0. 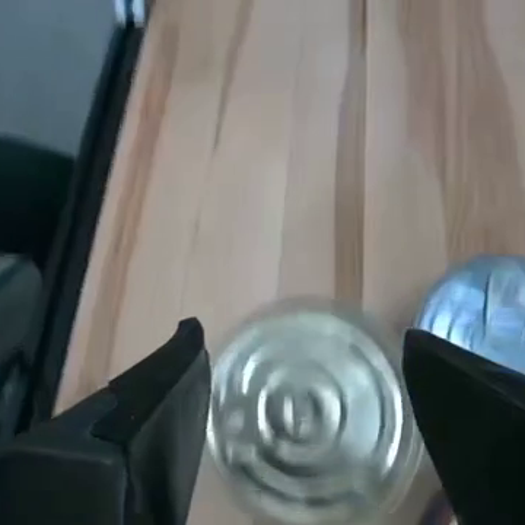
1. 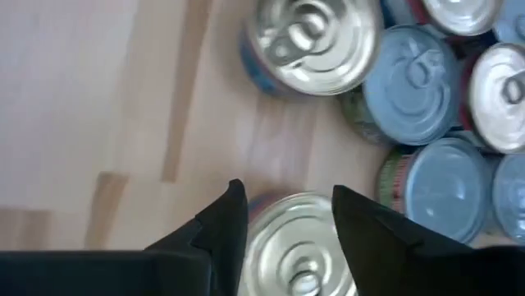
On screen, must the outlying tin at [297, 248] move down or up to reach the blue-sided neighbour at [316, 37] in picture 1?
Up.

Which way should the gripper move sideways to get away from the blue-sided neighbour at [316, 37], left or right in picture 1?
Left.

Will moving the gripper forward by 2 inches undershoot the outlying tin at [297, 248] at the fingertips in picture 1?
No.

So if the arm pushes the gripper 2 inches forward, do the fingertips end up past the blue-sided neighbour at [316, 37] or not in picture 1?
No.

